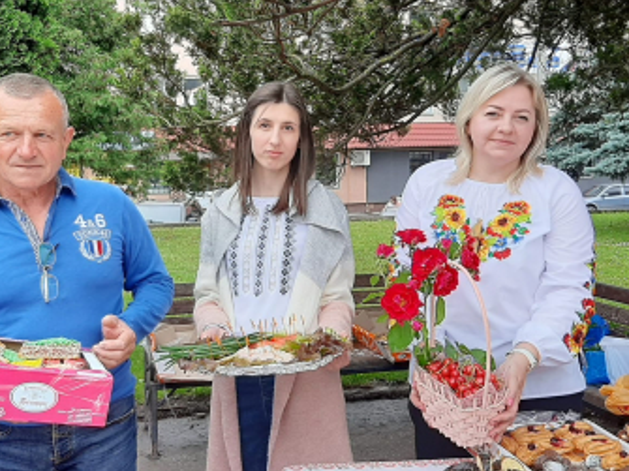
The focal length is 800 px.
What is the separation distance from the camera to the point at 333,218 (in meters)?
2.81

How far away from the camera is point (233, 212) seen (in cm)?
283

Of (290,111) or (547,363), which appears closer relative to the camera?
(547,363)

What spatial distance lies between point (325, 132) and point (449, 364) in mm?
3682

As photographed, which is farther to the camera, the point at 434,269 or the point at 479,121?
the point at 479,121

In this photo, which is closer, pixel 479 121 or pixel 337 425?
pixel 479 121

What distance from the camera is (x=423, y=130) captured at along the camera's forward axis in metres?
30.1

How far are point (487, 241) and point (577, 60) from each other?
14.8 ft

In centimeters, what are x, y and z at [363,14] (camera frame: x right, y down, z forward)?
(34, -153, 552)

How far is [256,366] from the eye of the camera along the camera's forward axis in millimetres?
2387

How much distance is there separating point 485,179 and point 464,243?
414mm

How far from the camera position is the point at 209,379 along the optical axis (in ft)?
16.1

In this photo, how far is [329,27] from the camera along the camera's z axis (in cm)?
576

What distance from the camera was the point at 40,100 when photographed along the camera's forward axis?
2225 mm

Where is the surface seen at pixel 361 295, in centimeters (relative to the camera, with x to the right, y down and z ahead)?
(41, 52, 694)

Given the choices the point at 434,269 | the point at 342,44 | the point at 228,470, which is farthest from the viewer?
the point at 342,44

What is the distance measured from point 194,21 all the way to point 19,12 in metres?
2.08

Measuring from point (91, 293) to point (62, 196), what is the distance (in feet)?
1.04

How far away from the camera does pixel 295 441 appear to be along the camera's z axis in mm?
2829

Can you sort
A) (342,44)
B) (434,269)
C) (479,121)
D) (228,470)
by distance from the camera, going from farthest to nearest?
1. (342,44)
2. (228,470)
3. (479,121)
4. (434,269)

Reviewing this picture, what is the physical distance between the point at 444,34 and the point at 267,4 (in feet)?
4.35

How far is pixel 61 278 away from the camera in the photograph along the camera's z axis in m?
2.31

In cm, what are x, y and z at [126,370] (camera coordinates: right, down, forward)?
(-60, 44, 257)
